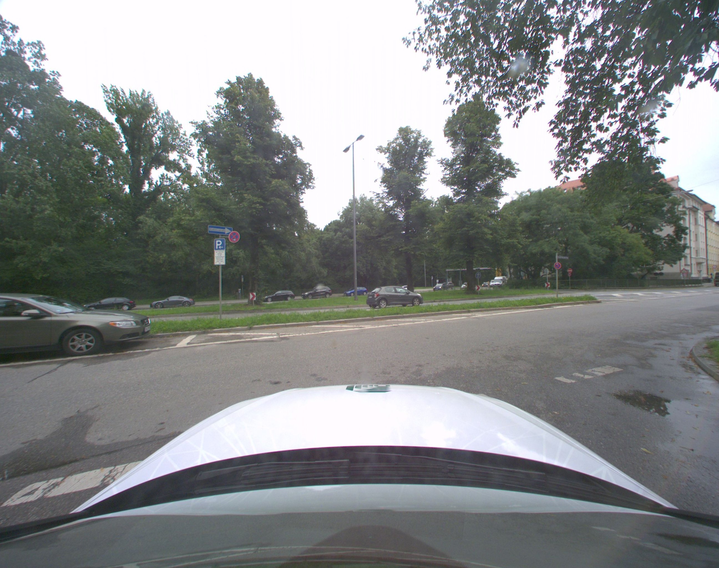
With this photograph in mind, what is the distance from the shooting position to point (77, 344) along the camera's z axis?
625 centimetres

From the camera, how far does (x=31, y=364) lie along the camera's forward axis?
5670 mm

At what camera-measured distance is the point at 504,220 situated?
1124 inches

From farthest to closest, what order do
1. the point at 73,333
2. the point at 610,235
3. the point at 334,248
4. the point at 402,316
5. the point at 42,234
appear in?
the point at 334,248, the point at 610,235, the point at 42,234, the point at 402,316, the point at 73,333

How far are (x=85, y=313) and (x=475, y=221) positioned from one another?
82.0 feet

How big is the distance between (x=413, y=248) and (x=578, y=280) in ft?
110

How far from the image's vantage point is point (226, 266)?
4272 centimetres

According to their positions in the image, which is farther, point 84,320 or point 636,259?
point 636,259

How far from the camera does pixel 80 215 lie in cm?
3049

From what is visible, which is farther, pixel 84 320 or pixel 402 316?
pixel 402 316

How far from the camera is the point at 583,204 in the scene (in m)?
8.01

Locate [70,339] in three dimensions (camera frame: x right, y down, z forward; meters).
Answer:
(-6.82, 1.30, 6.24)

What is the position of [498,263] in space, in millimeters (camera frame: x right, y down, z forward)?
(15426, -2174, 31006)

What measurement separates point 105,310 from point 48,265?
126 ft

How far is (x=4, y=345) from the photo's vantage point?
5.78 meters

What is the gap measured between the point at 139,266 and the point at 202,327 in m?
39.6

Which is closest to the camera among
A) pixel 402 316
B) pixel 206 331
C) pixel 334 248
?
pixel 206 331

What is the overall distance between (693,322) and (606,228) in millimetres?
36704

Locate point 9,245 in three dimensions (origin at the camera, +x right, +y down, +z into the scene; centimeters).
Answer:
(-3608, -371, 2730)

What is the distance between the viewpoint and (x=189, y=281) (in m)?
49.8

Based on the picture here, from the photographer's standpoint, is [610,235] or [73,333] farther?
[610,235]

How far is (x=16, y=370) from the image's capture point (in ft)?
16.9

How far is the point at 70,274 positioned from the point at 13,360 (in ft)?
119
